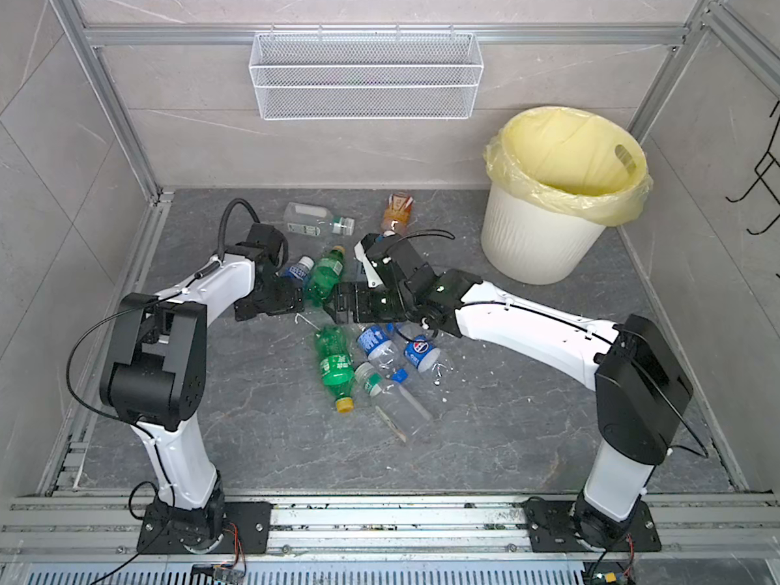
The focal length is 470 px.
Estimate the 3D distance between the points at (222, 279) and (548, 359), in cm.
41.0
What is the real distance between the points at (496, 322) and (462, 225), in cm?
61.5
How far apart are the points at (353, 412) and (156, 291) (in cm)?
51.0
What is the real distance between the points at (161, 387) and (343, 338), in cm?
46.8
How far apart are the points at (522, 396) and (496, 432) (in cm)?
8.8
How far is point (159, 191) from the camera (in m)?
1.254
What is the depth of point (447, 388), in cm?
89.9
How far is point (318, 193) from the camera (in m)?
1.227
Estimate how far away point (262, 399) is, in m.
0.888
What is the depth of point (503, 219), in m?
0.957
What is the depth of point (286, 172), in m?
1.249
